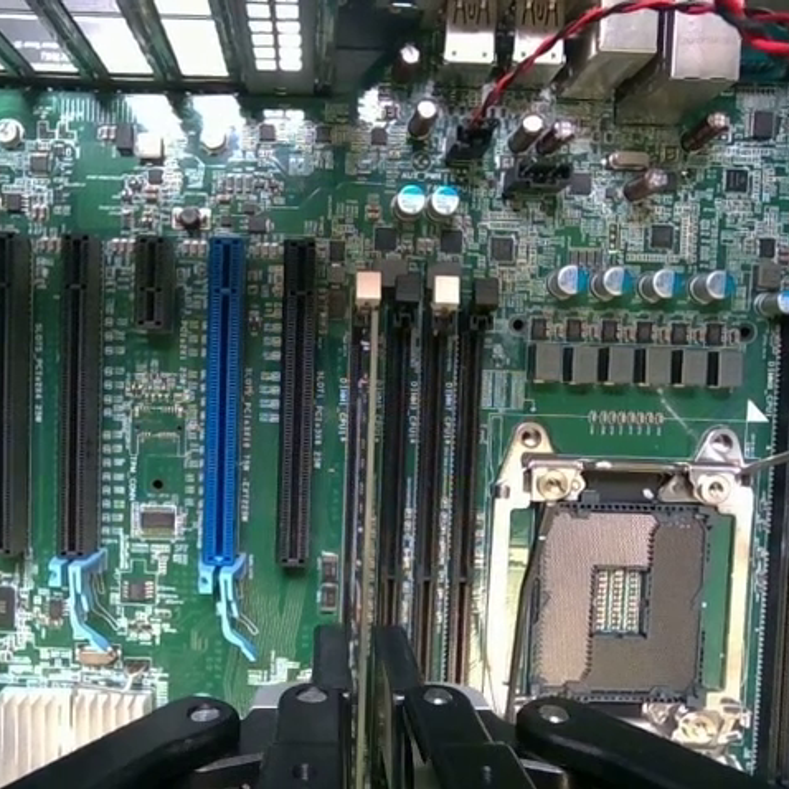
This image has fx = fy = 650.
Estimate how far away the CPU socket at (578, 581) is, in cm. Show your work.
Actual span ~ 7.9 cm
Endpoints: (482, 578), (748, 589)
Span in pixels = sqrt((748 - 482)**2 + (589 - 578)**2) = 266 px
Depth = focal length * actual span / span in pixels = 650 * 7.9 / 266 = 19.3 cm
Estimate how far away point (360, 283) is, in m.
0.168
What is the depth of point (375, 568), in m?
0.187
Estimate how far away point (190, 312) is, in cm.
18.6
